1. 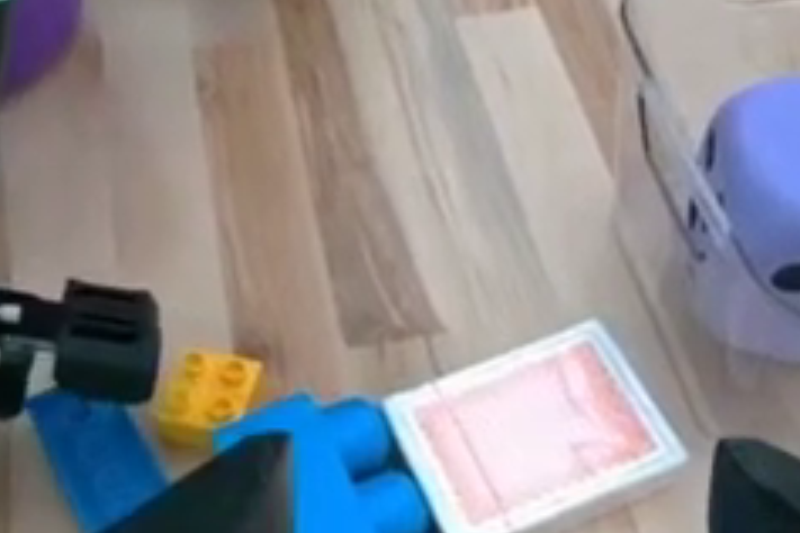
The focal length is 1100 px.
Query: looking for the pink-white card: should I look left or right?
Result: right
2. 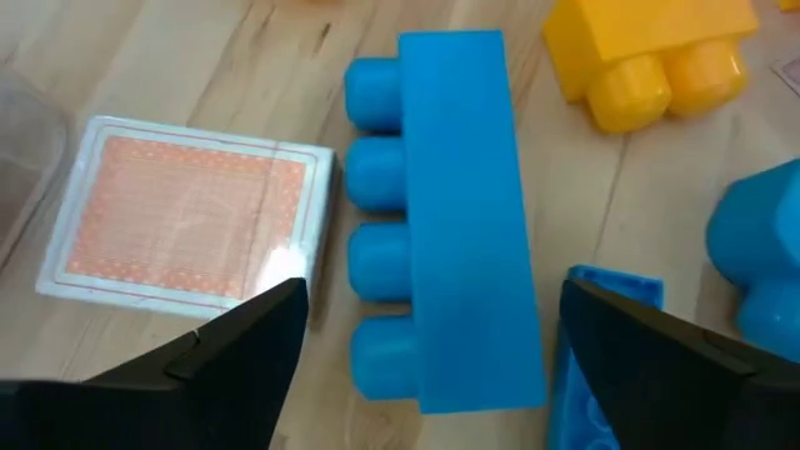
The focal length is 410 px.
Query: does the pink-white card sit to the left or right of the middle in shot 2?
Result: left
